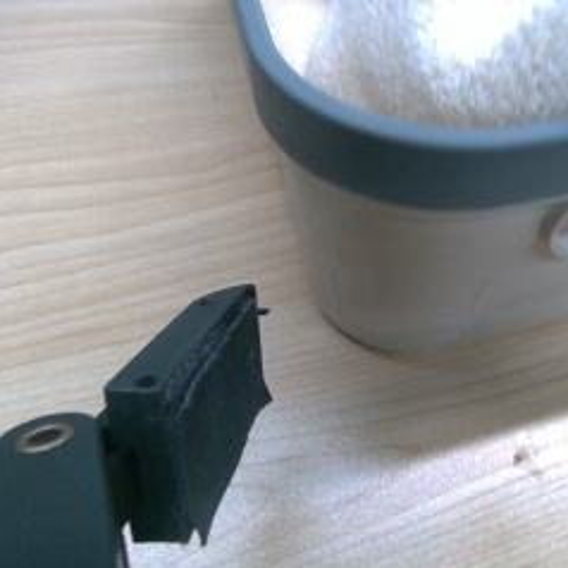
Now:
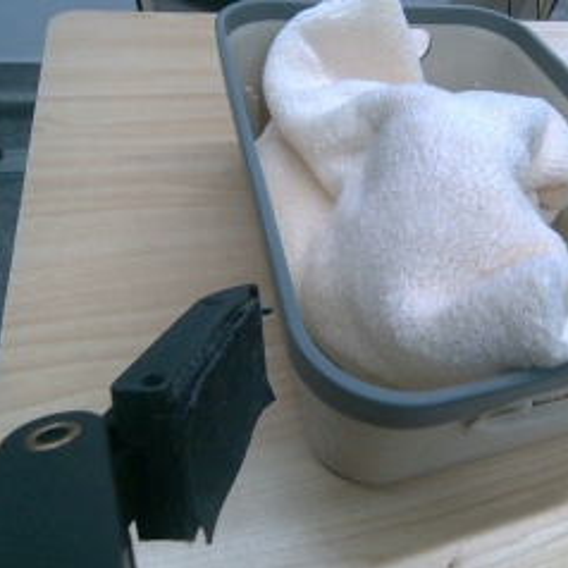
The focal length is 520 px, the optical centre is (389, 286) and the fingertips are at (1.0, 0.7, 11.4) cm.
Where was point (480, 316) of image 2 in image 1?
out of view
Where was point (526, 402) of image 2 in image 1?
out of view
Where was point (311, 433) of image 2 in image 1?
[317, 283]
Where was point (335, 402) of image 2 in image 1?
[342, 172]
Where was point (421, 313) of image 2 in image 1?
[471, 47]
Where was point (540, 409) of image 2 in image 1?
out of view
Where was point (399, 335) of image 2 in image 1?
[437, 87]
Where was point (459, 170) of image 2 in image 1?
out of view
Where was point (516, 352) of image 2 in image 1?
out of view
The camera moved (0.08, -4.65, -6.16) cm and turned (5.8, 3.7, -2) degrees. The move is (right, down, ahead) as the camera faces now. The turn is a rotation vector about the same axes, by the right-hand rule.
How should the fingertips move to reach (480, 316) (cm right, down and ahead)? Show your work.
Same point in image 1: out of view, so can't triangulate
Estimated depth ≈ 15.7 cm
Right of the camera = (x - centre x) * depth / focal length = (480 - 389) * 15.7 / 520 = 2.7 cm
Down from the camera = (y - centre y) * depth / focal length = (316 - 286) * 15.7 / 520 = 0.9 cm
Offset = (right, down, depth) - fingertips = (2.7, 0.9, 15.7) - (1.0, 0.7, 11.4) = (1.7, 0.2, 4.3) cm
Would the fingertips close on that exact spot? no
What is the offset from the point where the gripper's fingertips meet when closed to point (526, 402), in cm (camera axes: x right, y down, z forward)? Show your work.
Same point in image 1: out of view, so can't triangulate
Estimated depth ≈ 18.3 cm
Right of the camera = (x - centre x) * depth / focal length = (526 - 389) * 18.3 / 520 = 4.8 cm
Down from the camera = (y - centre y) * depth / focal length = (402 - 286) * 18.3 / 520 = 4.1 cm
Offset = (right, down, depth) - fingertips = (4.8, 4.1, 18.3) - (1.0, 0.7, 11.4) = (3.8, 3.4, 6.9) cm
Would the fingertips close on that exact spot? no
